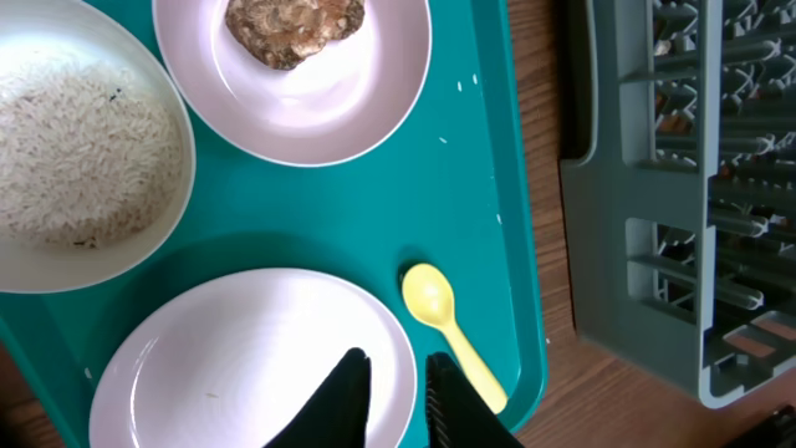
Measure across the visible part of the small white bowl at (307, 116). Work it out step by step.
Real size ≈ 11.0 cm
Edge pixels: (177, 83), (423, 83)
Size in the image = 423 − 177 = 246 px
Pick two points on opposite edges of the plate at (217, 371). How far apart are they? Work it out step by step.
Real size ≈ 17.0 cm
Edge pixels: (112, 358), (413, 358)
Size in the image = 413 − 112 = 301 px
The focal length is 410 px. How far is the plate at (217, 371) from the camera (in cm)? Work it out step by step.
Depth = focal length × real size ÷ size in the image = 410 × 17.0 ÷ 301 = 23.2 cm
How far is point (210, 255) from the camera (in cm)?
23.0
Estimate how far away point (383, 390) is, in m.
0.28
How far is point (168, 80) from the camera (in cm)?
16.1
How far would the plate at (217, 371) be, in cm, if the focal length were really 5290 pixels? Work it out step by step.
Depth = focal length × real size ÷ size in the image = 5290 × 17.0 ÷ 301 = 298.8 cm
